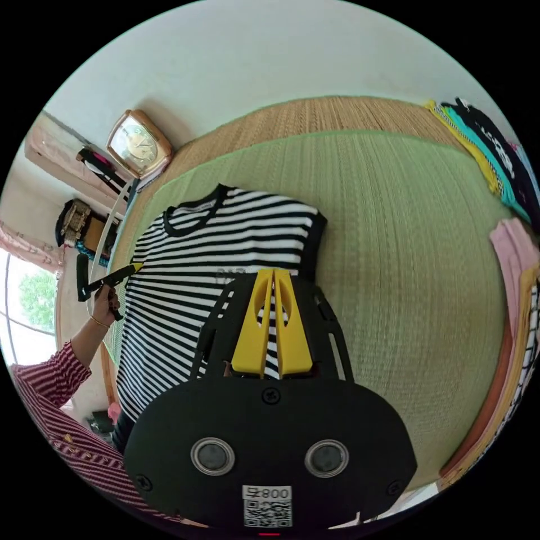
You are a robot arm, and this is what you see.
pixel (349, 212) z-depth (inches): 8.6
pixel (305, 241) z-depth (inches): 8.6
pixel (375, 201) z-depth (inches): 8.1
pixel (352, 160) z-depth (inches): 9.2
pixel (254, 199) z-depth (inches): 10.9
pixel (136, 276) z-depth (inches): 16.5
